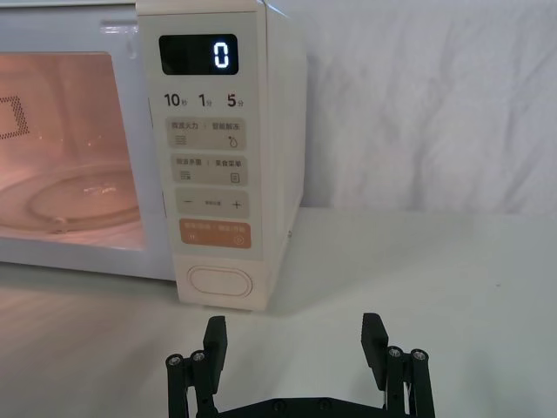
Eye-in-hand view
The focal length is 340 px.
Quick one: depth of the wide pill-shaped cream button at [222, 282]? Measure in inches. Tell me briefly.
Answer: Depth: 11.6 inches.
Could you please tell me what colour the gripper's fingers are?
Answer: The gripper's fingers are black.
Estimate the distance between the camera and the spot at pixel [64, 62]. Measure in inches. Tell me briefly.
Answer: Close to 20.9 inches.
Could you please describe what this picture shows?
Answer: A pale microwave with a lit display and a control panel stands on a light surface in front of a whitish backdrop, with a black two-fingered gripper at the bottom of the view.
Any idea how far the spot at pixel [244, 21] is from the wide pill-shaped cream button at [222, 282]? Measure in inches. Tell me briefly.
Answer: Estimated: 7.8 inches.
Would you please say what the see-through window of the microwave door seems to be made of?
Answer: It seems to be made of glass or clear plastic.
